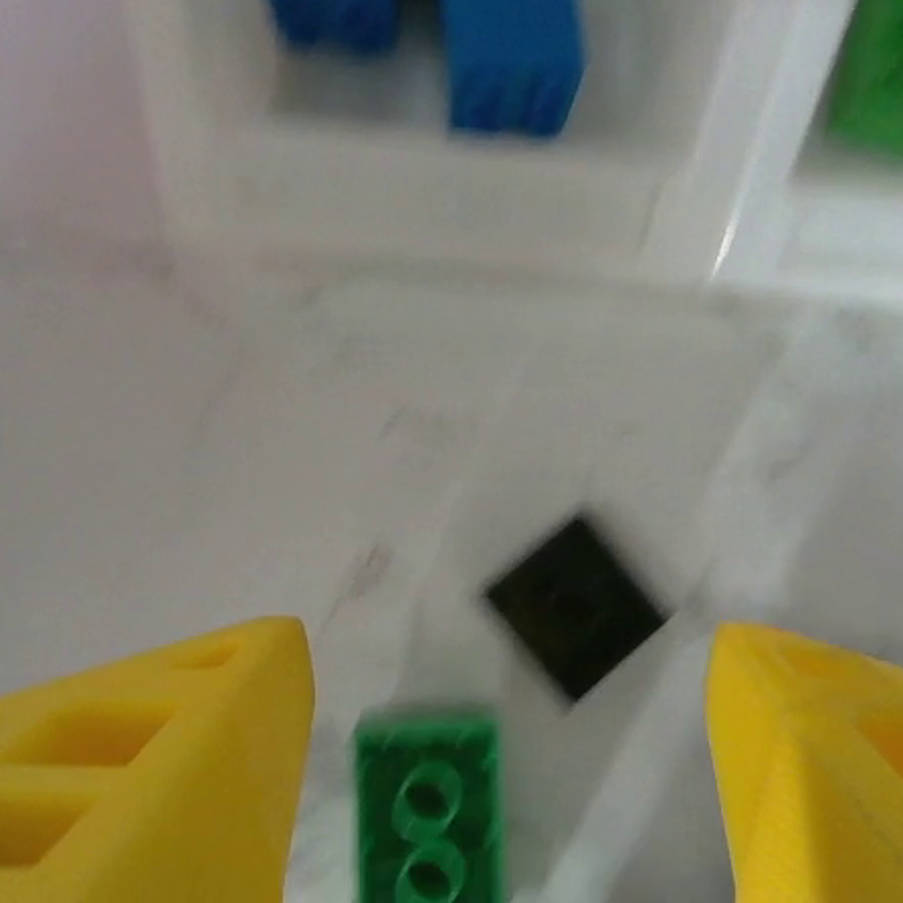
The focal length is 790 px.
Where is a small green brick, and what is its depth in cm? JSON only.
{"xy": [431, 823], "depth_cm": 16.8}
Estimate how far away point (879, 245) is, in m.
0.180
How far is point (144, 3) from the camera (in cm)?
14.4
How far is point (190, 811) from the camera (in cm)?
6.3
